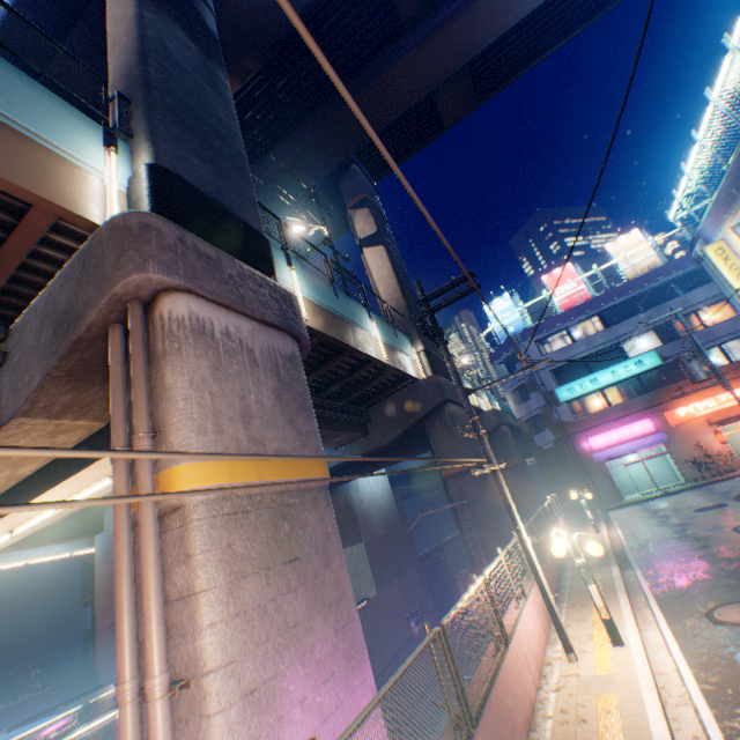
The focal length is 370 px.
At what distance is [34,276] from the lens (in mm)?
6789

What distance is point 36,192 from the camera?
538 cm

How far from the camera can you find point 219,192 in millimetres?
8312

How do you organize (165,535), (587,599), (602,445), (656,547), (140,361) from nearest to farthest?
(165,535) < (140,361) < (587,599) < (656,547) < (602,445)

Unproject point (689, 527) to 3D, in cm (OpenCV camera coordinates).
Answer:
(1365, 674, 1580)

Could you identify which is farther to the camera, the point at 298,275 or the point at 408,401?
the point at 408,401

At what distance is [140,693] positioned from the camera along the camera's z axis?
163 inches

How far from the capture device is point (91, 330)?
5711 mm

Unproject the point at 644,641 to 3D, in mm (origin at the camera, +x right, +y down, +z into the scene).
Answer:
(5966, 5891, 8039)

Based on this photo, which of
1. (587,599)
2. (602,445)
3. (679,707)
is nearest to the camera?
(679,707)

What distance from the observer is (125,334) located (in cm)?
603

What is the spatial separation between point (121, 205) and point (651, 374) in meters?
35.3

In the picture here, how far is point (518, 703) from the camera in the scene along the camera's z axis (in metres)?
6.11

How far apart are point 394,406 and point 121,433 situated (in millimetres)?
13879

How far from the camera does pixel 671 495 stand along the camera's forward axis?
82.1 feet

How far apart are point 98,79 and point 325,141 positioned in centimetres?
1632

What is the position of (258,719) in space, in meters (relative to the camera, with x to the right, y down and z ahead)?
(-1.25, 3.92, 4.15)

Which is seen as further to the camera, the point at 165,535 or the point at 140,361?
the point at 140,361

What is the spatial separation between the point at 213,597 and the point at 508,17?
2627 cm

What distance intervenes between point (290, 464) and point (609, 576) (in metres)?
12.2

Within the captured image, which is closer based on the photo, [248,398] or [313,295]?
[248,398]

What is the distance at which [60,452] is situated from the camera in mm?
1630

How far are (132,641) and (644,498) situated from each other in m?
31.7
